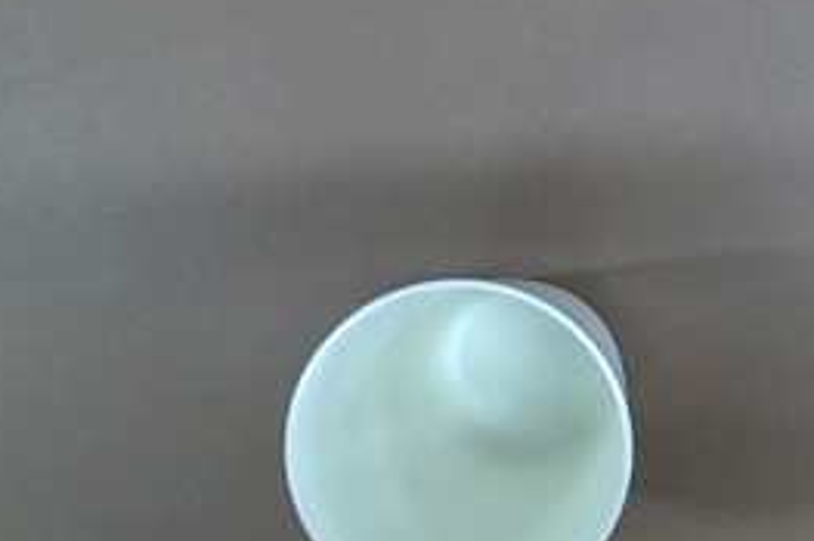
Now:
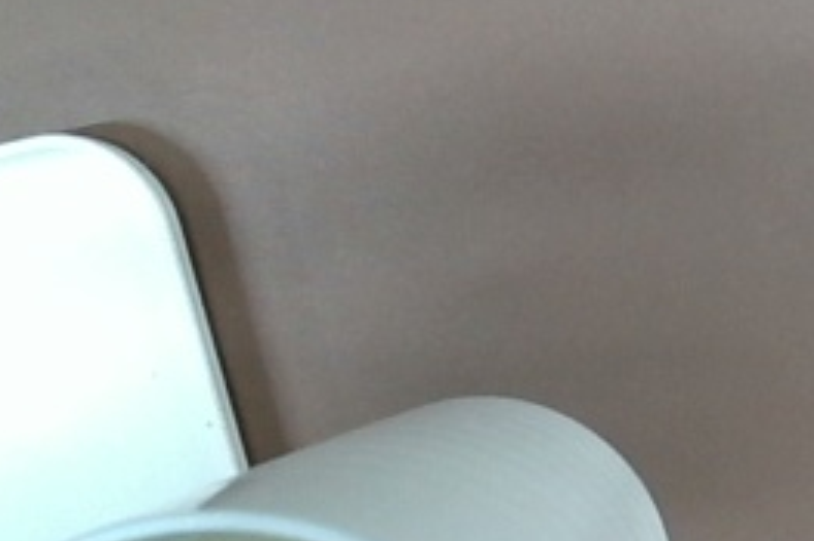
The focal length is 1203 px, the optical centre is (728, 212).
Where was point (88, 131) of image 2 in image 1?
out of view
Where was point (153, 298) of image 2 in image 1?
out of view
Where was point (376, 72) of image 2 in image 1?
out of view
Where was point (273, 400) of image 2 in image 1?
out of view
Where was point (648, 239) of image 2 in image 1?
out of view
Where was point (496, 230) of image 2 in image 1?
out of view
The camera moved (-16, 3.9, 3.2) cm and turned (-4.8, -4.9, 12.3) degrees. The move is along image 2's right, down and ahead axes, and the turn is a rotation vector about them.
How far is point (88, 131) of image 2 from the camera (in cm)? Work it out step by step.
In image 1: out of view, so can't triangulate
Depth by eye ≈ 34.6 cm
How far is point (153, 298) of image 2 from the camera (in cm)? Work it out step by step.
In image 1: out of view, so can't triangulate
Depth by eye ≈ 34.9 cm
